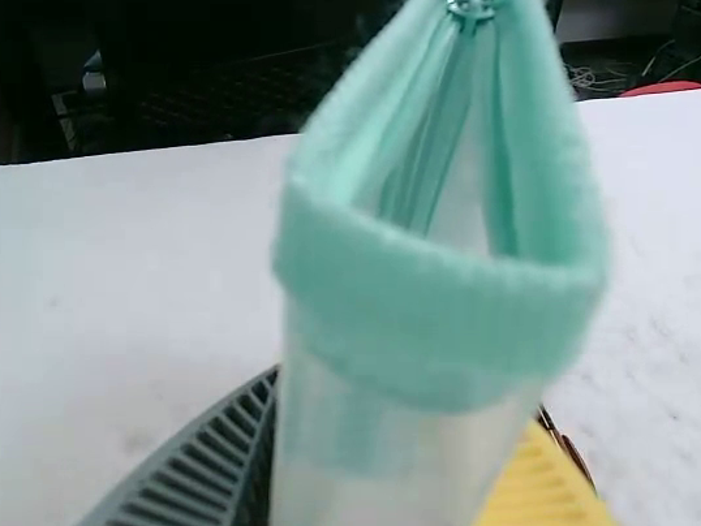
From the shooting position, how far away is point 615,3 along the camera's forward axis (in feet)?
6.16

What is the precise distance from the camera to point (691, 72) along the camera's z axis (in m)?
1.86

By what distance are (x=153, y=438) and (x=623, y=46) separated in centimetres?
216.8

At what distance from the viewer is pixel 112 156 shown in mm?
457

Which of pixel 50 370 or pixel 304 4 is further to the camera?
pixel 304 4

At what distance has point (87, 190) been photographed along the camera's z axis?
1.382ft

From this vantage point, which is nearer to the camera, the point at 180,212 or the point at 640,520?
the point at 640,520

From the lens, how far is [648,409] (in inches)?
11.73

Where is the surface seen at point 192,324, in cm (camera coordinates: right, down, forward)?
(-8.9, 3.5, 32.8)

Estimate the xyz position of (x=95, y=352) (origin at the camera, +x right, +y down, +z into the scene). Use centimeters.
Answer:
(-13.6, 4.8, 31.0)

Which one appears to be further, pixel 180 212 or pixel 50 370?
pixel 180 212

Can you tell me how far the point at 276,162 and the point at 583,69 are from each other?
178.1 centimetres

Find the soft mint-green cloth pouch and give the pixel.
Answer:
[439,284]

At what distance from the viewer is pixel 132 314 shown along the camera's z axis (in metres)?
0.33

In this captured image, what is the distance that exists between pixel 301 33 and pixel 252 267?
477mm

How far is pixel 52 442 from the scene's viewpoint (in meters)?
0.27

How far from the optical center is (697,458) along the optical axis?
278 millimetres

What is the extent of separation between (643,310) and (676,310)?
20mm
